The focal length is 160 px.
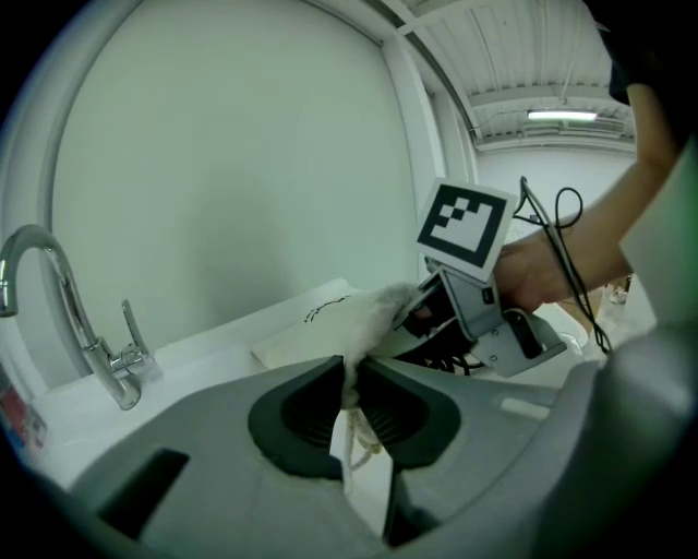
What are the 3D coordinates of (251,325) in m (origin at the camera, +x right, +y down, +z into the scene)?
(-0.195, 0.098, 0.292)

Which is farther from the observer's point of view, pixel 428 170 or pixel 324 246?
pixel 428 170

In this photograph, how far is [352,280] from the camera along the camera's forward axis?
2.138 ft

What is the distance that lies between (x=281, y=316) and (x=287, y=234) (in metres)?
0.246

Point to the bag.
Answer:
(328, 322)

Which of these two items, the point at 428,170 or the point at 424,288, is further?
the point at 428,170

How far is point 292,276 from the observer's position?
480 mm

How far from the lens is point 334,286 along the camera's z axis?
431 mm

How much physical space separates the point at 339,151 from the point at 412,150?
65.4 centimetres

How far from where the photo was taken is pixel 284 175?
0.418 metres

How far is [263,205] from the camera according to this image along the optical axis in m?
0.396

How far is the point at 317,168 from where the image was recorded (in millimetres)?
488

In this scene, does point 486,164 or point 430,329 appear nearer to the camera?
point 430,329

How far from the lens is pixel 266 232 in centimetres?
41.2

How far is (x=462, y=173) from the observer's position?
1.406 meters

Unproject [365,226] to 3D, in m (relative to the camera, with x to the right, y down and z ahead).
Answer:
(0.069, -0.212, 0.671)

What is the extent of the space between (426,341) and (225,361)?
0.982 ft

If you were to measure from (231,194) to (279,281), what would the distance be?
0.265m
